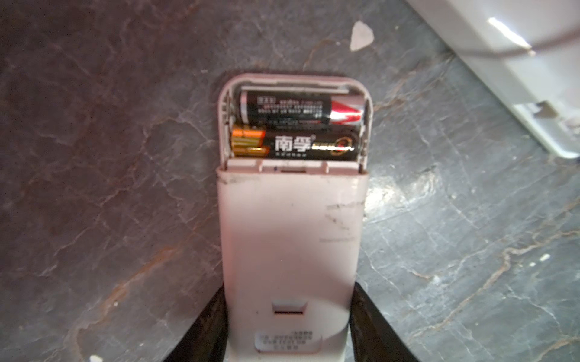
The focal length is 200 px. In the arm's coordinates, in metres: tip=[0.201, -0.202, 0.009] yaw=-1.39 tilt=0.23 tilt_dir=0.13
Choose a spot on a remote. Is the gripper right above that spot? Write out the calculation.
Remote: at (288, 234)
Going straight down, the gripper lands at: (285, 297)
Offset right in the picture: about 0.001 m
Offset up in the picture: about 0.036 m
Picture right, in the arm's axes = (cos(yaw), sin(yaw)) = (cos(-1.39), sin(-1.39)) = (0.180, -0.984)
Picture up, in the arm's axes = (-sin(yaw), cos(yaw)) = (0.984, 0.180)
Move = offset right * picture right + offset up * picture up = 0.001 * (0.180, -0.984) + 0.036 * (0.984, 0.180) = (0.036, 0.005) m
New position = tip + move = (0.201, -0.202) + (0.036, 0.005) = (0.237, -0.197) m
Length of the move = sqrt(0.036^2 + 0.005^2) = 0.036 m
Lined up (within 0.02 m)? 0.036 >= 0.02, so no
